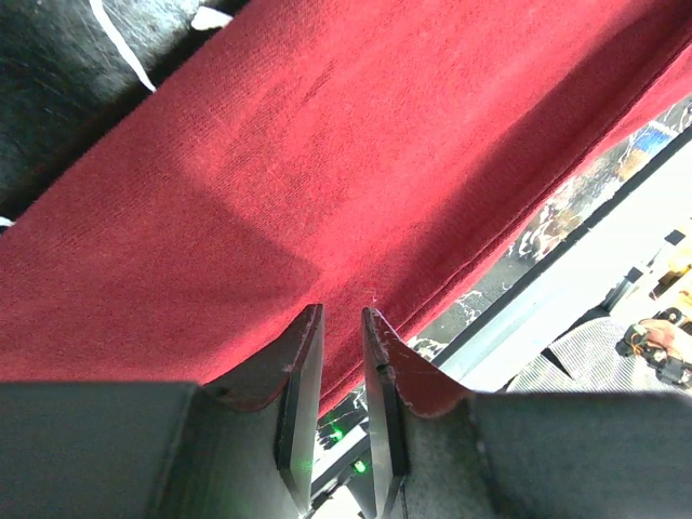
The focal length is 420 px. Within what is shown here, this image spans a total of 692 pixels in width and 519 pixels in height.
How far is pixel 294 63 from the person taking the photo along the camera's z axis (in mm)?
88

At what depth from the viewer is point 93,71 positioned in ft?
0.25

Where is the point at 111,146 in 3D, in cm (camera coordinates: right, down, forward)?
(-4.5, -2.3, 8.0)

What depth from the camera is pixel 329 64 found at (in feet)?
0.31

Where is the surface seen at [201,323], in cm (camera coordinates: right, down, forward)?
(-4.6, 1.9, 13.2)

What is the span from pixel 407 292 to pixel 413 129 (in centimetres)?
9.6

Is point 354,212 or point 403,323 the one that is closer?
point 354,212

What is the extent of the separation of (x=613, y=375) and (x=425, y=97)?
98.9 cm

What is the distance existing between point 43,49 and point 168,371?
0.320 feet

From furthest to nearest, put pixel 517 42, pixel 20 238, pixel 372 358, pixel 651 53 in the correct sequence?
pixel 651 53
pixel 517 42
pixel 372 358
pixel 20 238

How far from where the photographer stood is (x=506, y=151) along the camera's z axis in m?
0.18

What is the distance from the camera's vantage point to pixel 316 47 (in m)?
0.09

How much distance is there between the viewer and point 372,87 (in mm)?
109

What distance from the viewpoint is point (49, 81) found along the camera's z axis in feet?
0.24

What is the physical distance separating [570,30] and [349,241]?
0.10 m

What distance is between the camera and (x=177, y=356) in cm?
13.5

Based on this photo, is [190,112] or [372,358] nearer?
[190,112]

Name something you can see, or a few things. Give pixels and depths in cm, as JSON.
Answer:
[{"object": "maroon cloth", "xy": [324, 162], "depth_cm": 11.7}]
